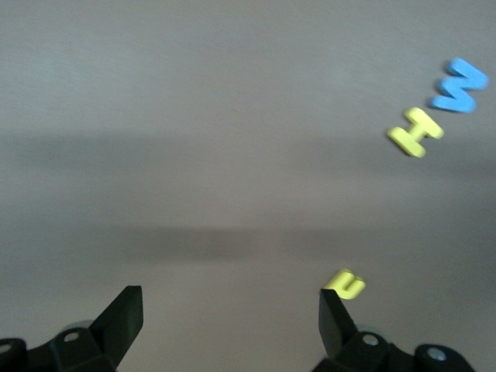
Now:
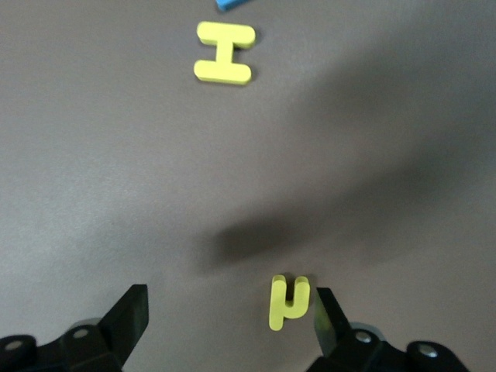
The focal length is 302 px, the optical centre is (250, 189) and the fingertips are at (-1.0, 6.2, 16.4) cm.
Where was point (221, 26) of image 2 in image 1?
[426, 118]
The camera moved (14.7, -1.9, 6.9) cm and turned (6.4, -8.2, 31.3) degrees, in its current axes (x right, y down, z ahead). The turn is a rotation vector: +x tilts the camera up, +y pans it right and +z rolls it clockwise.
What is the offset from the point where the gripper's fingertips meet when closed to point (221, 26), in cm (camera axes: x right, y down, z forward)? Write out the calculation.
Same point in image 1: (426, 118)
Lens distortion: small
Corrected for the turn = (426, 118) rotated by (-6.4, 8.2, -31.3) degrees = (420, 51)
Disparity in x = 420 - 221 = 199 px
Pixels from centre = 420 - 250 = 170 px
Depth = (focal length * move right - pixels from centre * move ahead) / disparity = (302 * 14.7 - 170 * 6.9) / 199 = (4439.4 - 1173) / 199 = 3266.4 / 199 = 16.4 cm
Right of the camera = (x - centre x) * depth / focal length = (221 - 250) * 16.4 / 302 = -1.6 cm
Down from the camera = (y - centre y) * depth / focal length = (26 - 189) * 16.4 / 302 = -8.9 cm
Offset = (right, down, depth) - fingertips = (-1.6, -8.9, 16.4) - (-1.0, 6.2, 16.4) = (-0.6, -15.1, 0.0) cm
Would closing now pinch that exact spot? no
